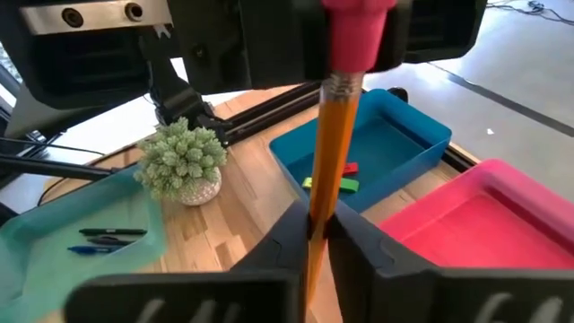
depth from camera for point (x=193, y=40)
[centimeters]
around 7.1 centimeters

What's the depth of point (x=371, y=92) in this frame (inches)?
around 22.6 inches

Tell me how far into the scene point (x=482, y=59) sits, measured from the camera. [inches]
around 87.8 inches

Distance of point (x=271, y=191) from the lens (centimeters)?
around 53.5 centimeters

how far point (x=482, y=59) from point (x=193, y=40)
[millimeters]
around 2731 millimeters

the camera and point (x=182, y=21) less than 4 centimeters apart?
no

